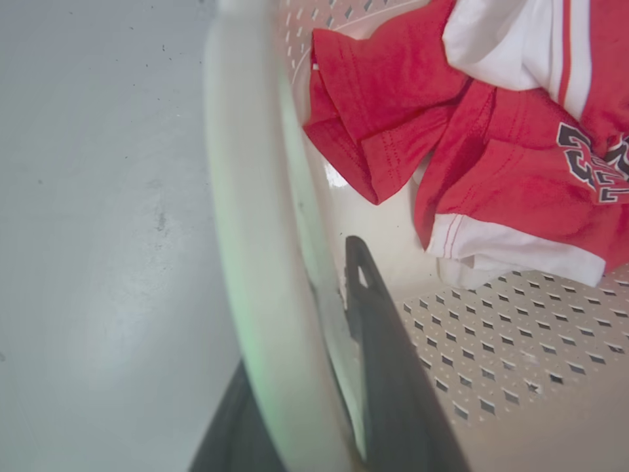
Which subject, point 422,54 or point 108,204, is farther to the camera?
point 108,204

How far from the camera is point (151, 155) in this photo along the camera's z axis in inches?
13.42

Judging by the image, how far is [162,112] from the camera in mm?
333

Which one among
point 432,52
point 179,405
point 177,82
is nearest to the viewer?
point 432,52

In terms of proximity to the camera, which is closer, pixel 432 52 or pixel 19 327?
pixel 432 52

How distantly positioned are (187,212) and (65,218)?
0.128 metres

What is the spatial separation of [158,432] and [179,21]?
0.468 meters

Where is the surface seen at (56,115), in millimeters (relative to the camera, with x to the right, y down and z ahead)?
(-257, -121, 325)

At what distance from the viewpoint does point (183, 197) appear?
0.355m

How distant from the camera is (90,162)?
1.118 feet

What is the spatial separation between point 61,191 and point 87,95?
0.103m

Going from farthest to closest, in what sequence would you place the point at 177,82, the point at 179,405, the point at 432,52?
the point at 179,405 → the point at 177,82 → the point at 432,52

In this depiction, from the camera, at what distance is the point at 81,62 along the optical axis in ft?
1.026

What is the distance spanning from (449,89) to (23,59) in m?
0.387

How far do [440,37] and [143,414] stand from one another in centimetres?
51.4

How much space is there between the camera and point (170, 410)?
411 millimetres

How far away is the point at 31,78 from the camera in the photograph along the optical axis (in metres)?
0.311

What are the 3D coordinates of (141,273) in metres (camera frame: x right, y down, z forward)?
(-0.194, 0.041, 0.375)

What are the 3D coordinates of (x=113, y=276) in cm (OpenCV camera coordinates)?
(-22.6, 4.5, 37.5)

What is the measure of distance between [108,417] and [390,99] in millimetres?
486

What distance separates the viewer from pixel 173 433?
40.3 centimetres

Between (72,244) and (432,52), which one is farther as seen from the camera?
(72,244)

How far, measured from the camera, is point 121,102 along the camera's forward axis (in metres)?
0.328
